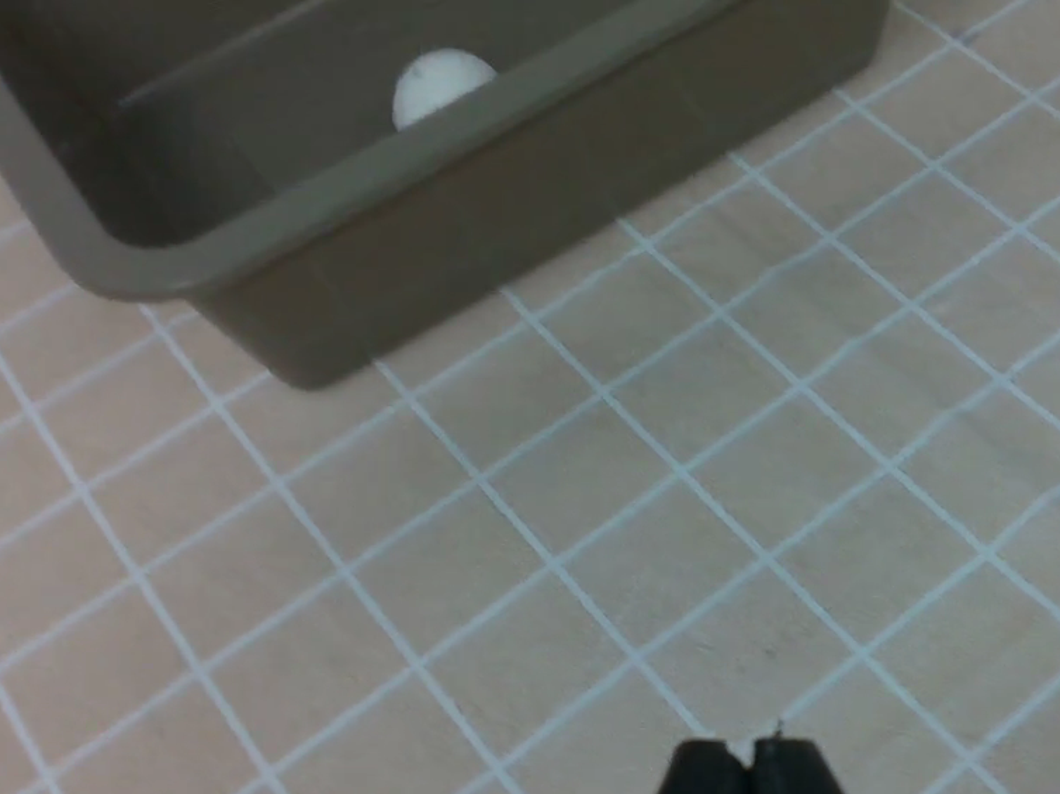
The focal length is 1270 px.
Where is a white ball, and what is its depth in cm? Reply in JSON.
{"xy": [456, 68], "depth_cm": 41.0}
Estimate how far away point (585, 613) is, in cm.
35.0
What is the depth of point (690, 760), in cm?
11.1
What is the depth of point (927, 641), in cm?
33.6
